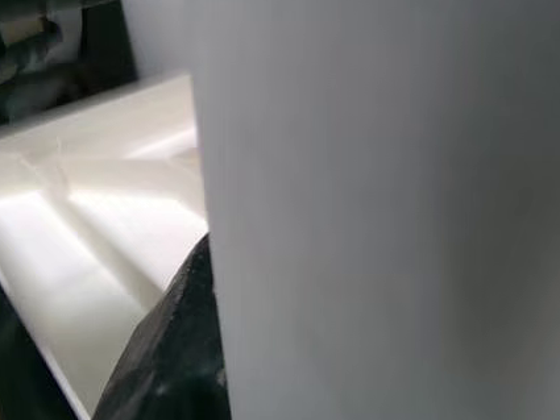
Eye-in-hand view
Please determine whether the spot at pixel (540, 212) is closer to the camera than the spot at pixel (156, 316). Format: JSON
Answer: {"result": true}
Give me the direct distance from the spot at pixel (539, 269) to the spot at pixel (200, 324). Give it in cm. Format: JSON
Answer: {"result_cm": 3.9}
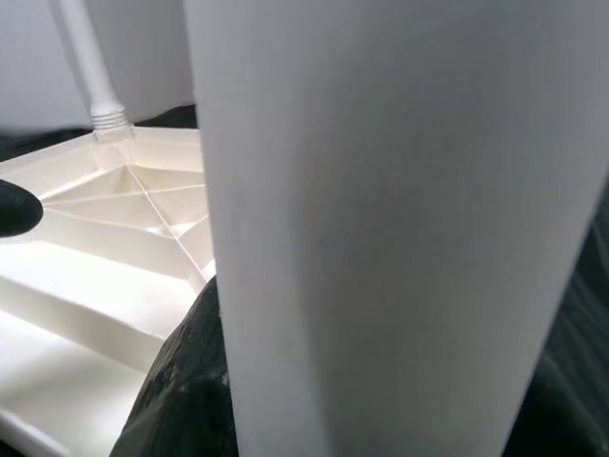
Give me the direct distance from the spot at pixel (192, 341) to the spot at pixel (424, 186). Give it in cm. Format: JSON
Answer: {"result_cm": 4.5}
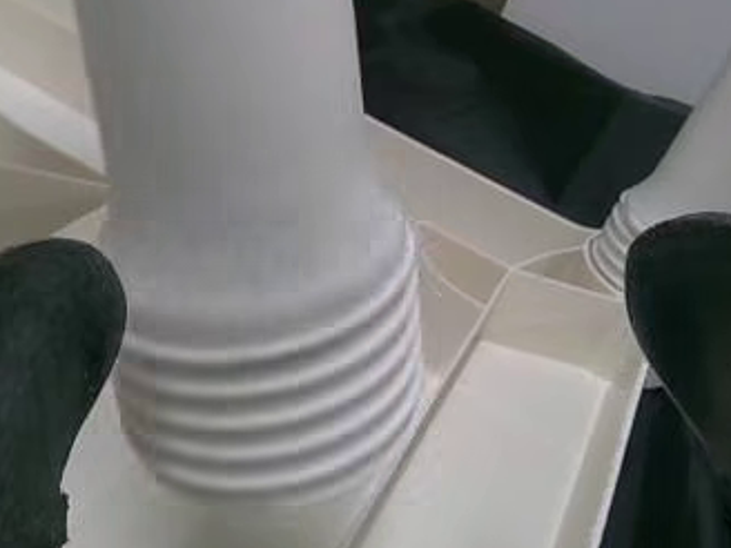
Give me the direct distance from the spot at pixel (703, 275) to the spot at pixel (226, 201). Give it in cm. Format: JSON
Answer: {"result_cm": 5.2}
